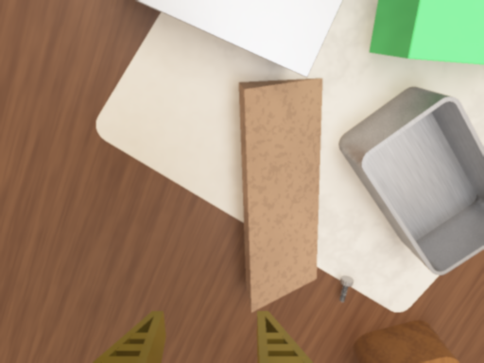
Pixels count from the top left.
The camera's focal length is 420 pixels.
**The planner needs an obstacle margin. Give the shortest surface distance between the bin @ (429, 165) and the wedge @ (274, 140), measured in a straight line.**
Approximately 1.2 cm

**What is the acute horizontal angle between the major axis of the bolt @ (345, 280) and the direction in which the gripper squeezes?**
Approximately 81°

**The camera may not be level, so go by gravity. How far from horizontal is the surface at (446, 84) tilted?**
Approximately 0°

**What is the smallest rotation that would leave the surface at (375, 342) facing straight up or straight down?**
Approximately 90°

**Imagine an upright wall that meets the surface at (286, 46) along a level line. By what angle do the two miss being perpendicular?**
Approximately 0°

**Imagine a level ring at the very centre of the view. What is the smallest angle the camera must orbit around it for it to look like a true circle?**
Approximately 21°

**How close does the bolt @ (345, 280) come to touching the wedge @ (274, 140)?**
Approximately 1.7 cm

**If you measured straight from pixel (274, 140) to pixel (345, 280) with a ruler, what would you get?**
Approximately 12.5 cm

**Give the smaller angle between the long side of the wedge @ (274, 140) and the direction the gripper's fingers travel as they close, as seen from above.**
Approximately 88°

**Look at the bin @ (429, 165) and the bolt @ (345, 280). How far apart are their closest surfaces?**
Approximately 4.4 cm

